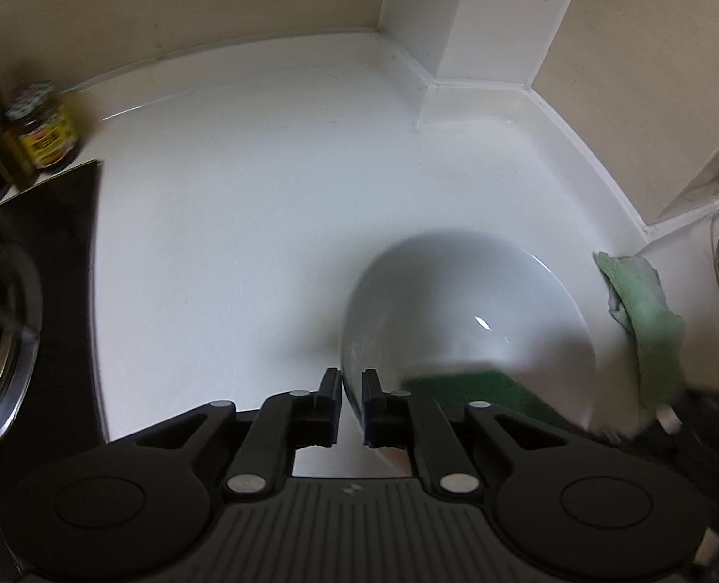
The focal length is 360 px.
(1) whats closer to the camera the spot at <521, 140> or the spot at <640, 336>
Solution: spot at <640, 336>
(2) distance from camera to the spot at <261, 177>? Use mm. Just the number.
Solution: 321
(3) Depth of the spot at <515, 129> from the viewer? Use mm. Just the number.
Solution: 417
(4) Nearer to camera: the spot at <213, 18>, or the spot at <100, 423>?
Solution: spot at <100, 423>
